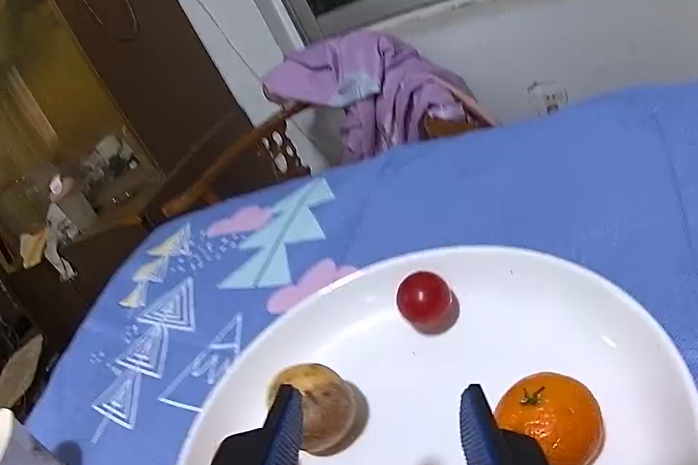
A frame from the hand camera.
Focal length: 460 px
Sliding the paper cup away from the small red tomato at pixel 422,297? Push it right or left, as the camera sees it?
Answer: left
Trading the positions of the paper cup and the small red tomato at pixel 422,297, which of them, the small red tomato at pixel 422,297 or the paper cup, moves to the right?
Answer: the paper cup
